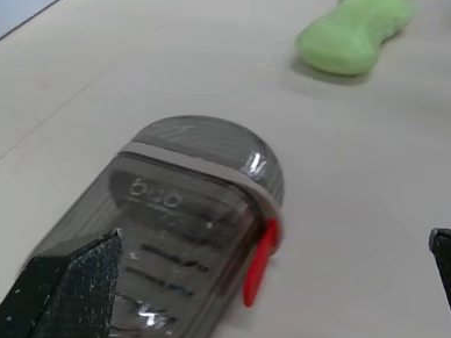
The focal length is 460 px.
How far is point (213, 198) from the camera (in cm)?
16.1
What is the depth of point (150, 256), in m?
0.15
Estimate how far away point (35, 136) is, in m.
0.26
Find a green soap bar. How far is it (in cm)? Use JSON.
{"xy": [343, 41], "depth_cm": 25.7}
